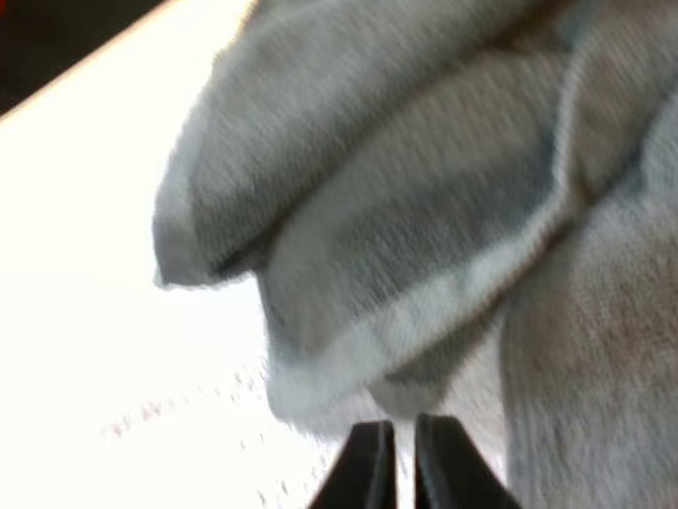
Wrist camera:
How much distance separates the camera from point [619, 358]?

I'd estimate 191 mm.

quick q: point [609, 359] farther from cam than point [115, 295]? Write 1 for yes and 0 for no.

0

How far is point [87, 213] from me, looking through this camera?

Approximately 363 mm.

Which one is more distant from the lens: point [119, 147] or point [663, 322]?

Point [119, 147] is deeper.

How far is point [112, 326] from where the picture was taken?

Its depth is about 336 mm.

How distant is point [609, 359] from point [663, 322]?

Just about 15 mm.

